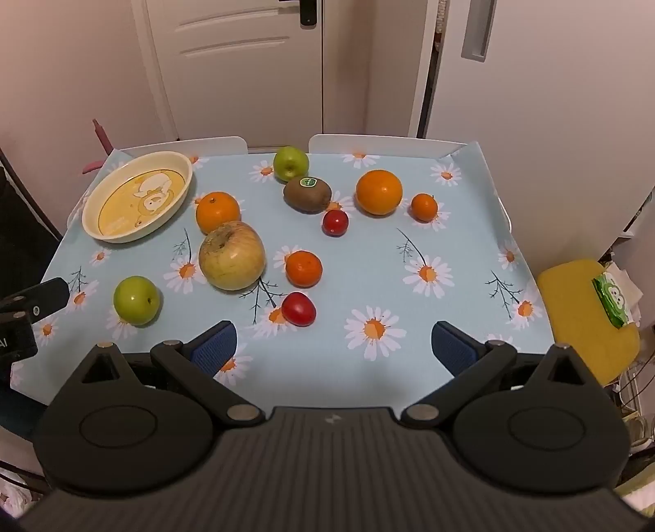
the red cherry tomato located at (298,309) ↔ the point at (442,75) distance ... 44.1 cm.
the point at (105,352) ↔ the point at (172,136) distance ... 161.3 cm.
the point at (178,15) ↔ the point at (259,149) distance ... 80.8 cm.
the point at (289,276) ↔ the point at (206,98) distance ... 127.9 cm.
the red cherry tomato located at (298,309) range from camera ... 29.1 cm.
